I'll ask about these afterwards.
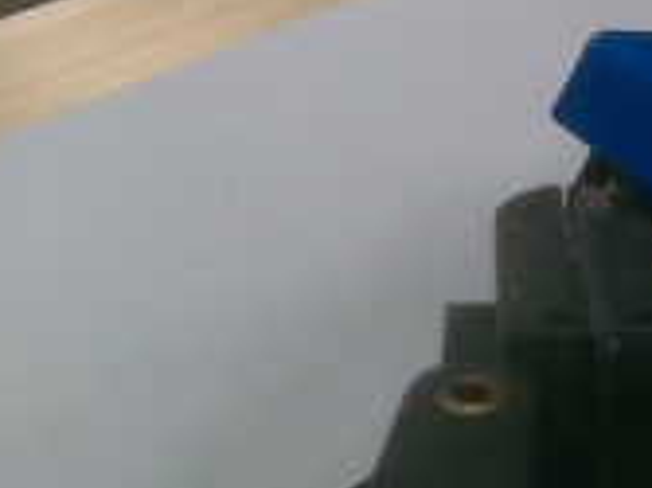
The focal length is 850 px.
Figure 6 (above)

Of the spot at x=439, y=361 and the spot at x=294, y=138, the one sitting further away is the spot at x=294, y=138.
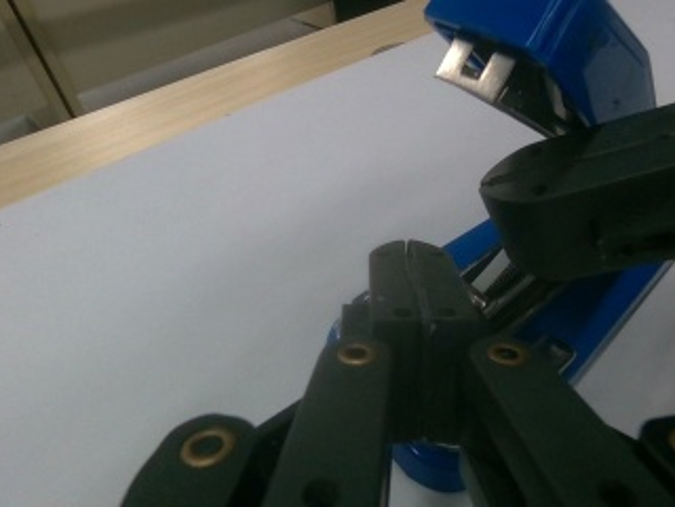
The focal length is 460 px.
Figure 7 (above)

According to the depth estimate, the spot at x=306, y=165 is 0.205 m from the camera.
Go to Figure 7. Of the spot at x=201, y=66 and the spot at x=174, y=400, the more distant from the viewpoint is the spot at x=201, y=66.
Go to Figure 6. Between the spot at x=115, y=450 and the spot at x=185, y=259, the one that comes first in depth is the spot at x=115, y=450.
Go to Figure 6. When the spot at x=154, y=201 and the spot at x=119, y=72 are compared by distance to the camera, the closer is the spot at x=154, y=201.
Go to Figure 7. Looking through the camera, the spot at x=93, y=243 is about 0.179 m away.
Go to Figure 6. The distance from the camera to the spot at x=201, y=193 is 0.215 m.
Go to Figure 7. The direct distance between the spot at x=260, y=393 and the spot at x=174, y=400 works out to 0.025 m.
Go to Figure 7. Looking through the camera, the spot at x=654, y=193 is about 0.071 m away.
